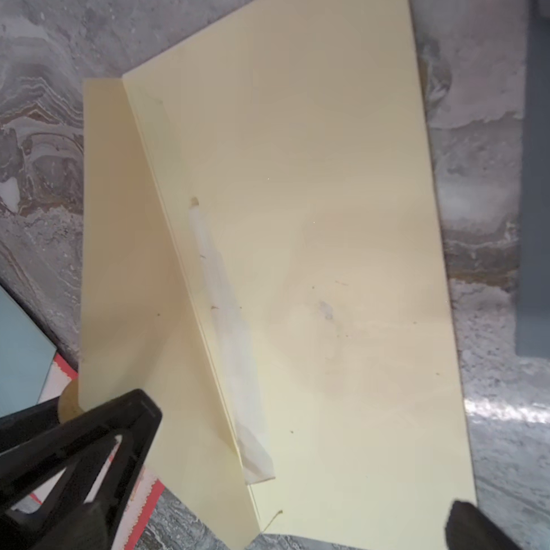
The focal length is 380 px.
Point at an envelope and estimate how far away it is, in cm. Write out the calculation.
Position in the image: (265, 303)
Opposite edges: (220, 20), (289, 533)
Size in pixels = sqrt((289 - 220)^2 + (533 - 20)^2) = 518 px
True size ≈ 22.3 cm
Depth = focal length * true size / size in pixels = 380 * 22.3 / 518 = 16.4 cm
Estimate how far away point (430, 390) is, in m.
0.147
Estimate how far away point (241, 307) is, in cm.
17.1
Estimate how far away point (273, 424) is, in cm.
18.6
